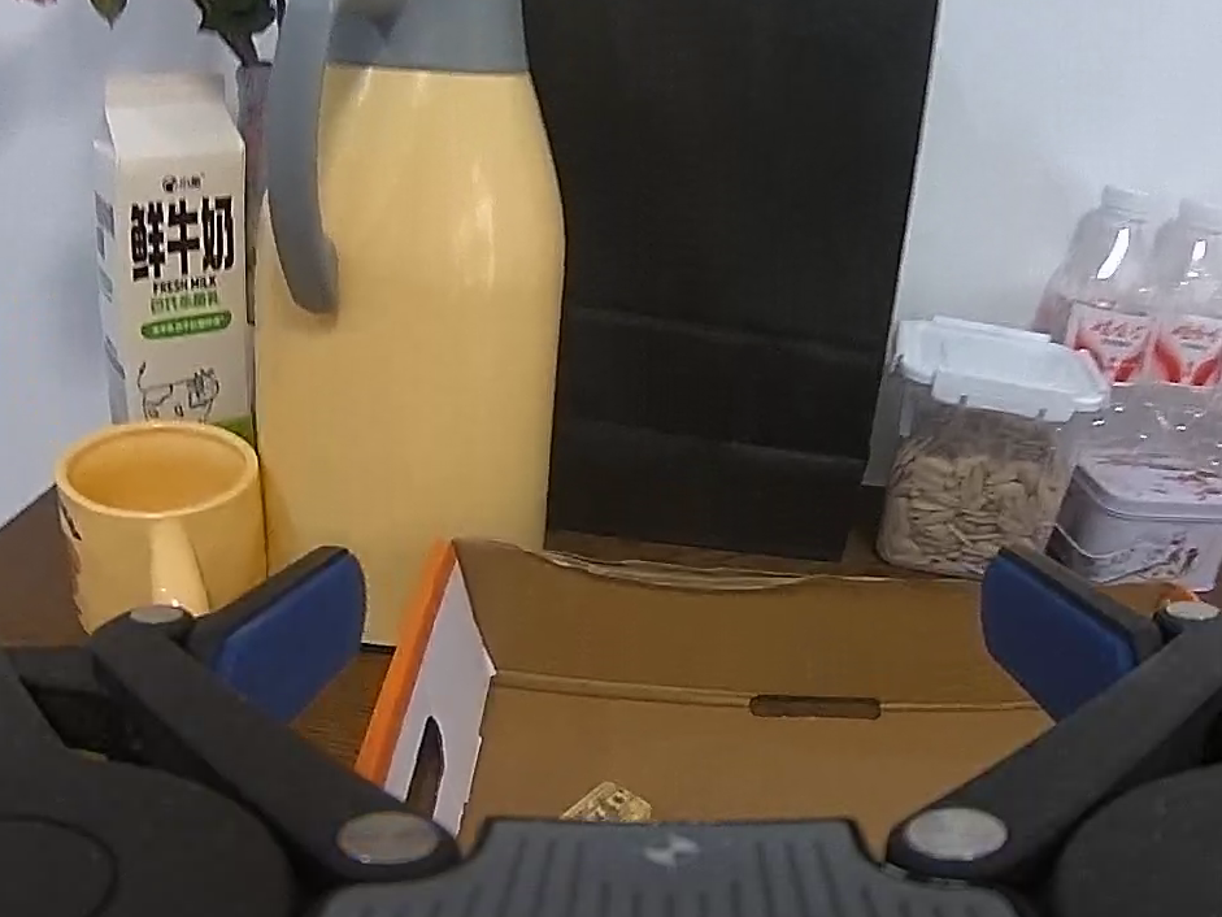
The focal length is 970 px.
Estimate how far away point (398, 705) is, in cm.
27.5
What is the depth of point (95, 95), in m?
0.607
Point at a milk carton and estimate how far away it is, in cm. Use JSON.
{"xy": [173, 225], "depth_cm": 44.9}
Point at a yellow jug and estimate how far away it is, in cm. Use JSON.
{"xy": [411, 265], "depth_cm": 36.9}
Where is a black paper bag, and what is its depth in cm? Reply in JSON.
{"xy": [735, 101], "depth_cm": 49.4}
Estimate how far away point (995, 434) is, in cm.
50.8
